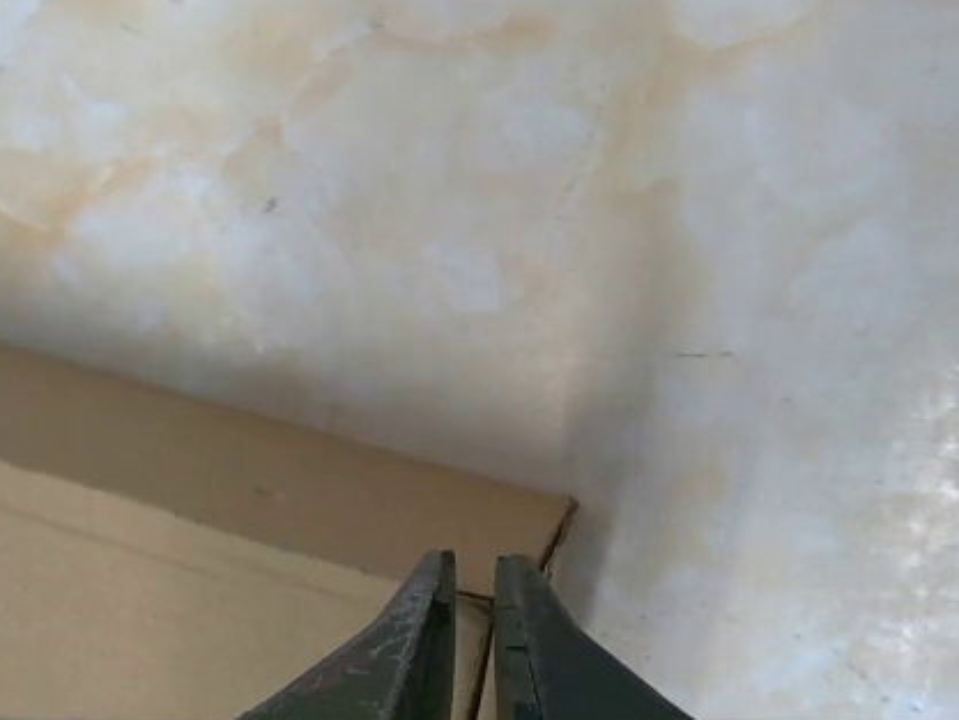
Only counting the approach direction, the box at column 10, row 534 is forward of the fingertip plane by 2.6 cm.
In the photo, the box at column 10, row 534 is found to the left of the gripper.
